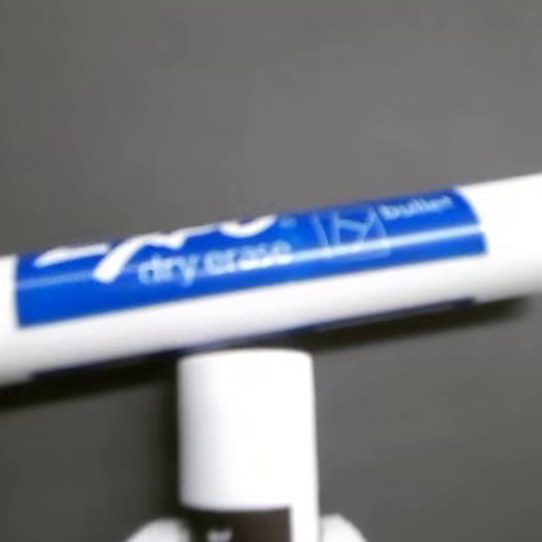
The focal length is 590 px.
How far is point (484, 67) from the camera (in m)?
0.116
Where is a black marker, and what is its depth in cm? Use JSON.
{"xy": [243, 464], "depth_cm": 7.3}
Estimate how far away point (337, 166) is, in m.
0.106
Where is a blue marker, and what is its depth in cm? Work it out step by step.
Pixel: (233, 276)
Edges: (144, 234), (161, 351)
Apparent size = sqrt((161 - 144)**2 + (351 - 234)**2) = 118 px
True size ~ 1.6 cm
Distance = focal length * true size / apparent size = 590 * 1.6 / 118 = 8.0 cm
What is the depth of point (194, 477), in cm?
7.5
